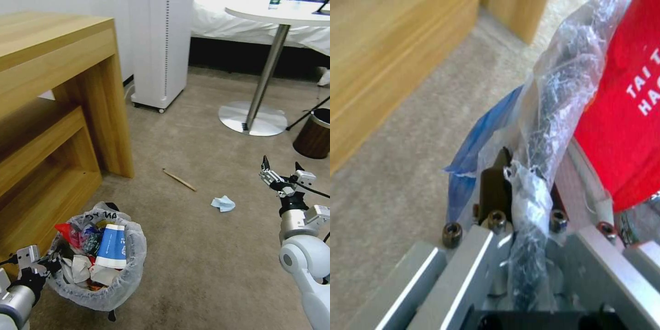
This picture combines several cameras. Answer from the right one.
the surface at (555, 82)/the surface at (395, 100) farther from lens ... surface at (395, 100)
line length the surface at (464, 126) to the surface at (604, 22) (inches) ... 13.6
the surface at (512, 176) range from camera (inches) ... 4.6
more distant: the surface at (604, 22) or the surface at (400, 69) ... surface at (400, 69)
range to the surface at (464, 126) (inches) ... 17.9
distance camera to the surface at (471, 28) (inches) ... 22.7
